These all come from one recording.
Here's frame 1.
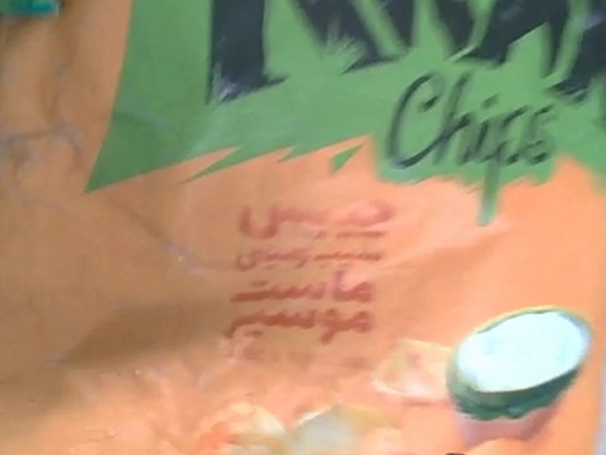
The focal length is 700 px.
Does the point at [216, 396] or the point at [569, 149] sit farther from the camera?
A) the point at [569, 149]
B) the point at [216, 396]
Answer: A
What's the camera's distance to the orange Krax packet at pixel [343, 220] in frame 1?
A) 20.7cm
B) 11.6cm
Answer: B
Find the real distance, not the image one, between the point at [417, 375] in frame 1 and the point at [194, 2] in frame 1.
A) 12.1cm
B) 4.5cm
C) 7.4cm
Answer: C
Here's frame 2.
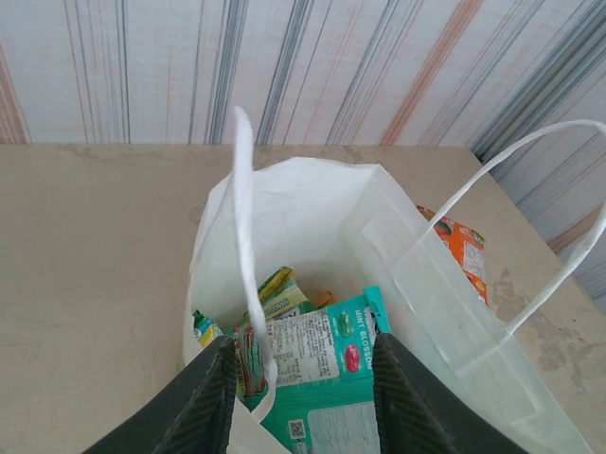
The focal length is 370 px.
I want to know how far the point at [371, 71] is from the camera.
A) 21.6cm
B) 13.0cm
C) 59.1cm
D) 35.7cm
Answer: C
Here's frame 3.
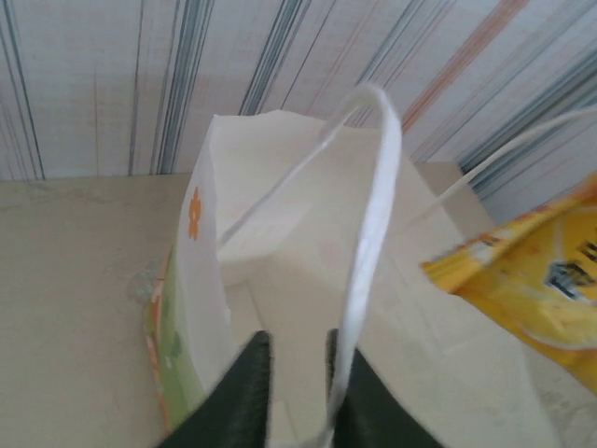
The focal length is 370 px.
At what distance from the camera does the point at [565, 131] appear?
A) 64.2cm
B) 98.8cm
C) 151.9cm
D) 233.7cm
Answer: A
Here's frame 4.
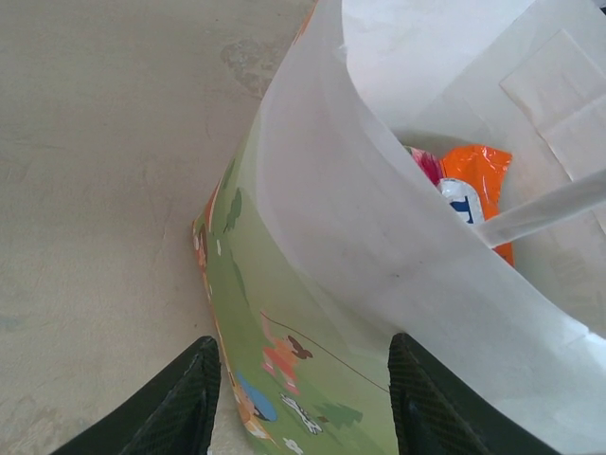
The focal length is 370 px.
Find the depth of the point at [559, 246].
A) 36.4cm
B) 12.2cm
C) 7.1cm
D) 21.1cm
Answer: D
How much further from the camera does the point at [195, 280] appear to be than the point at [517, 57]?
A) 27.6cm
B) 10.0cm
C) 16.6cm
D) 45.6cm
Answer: B
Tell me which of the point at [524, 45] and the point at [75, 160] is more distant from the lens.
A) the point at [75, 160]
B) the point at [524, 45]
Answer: A
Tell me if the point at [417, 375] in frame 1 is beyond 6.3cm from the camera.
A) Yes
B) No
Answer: A
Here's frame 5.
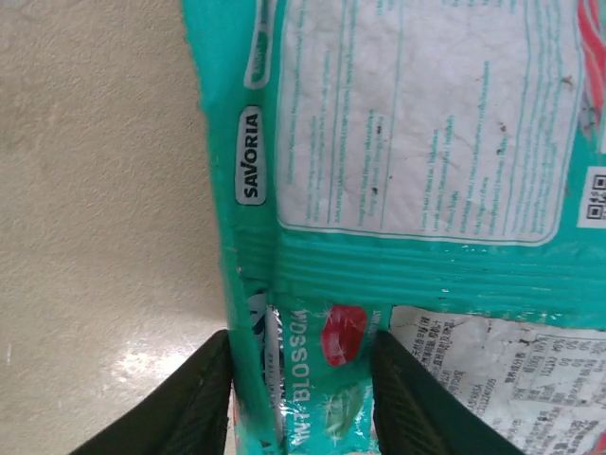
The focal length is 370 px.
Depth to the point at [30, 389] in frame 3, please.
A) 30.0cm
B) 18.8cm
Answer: A
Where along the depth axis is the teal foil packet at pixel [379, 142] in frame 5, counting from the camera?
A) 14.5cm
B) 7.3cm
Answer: B
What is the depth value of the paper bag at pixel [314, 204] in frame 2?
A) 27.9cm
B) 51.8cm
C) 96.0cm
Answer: A
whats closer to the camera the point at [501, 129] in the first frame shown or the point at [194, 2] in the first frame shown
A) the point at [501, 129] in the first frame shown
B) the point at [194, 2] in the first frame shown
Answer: B
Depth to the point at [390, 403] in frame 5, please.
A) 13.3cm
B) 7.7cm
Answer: B
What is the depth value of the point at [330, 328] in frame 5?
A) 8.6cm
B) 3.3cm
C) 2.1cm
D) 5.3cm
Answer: A
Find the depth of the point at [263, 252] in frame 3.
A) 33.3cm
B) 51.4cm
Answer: A
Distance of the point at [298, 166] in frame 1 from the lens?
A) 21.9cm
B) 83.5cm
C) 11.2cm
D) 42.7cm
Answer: C
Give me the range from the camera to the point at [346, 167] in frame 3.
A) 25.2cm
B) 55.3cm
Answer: A
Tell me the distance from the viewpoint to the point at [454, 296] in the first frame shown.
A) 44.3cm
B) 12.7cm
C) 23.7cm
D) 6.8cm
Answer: B
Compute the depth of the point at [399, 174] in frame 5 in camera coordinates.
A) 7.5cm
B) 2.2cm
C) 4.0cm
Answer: A
